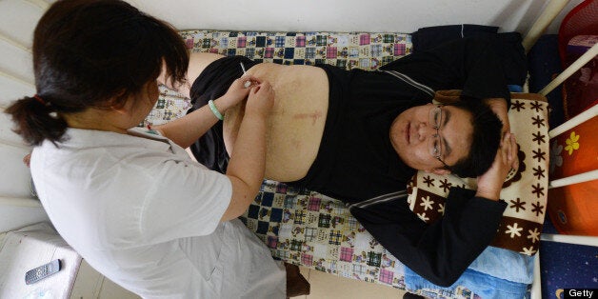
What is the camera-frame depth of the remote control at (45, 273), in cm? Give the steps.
Edge pixels: (24, 280), (62, 264)
Actual size across the line of sight ≈ 18.8 cm
Apparent size = √((62 − 24)² + (280 − 264)²) = 41 px
Focal length ≈ 330 px
Depth = focal length × actual size ÷ apparent size = 330 × 18.8 ÷ 41 = 151.3 cm
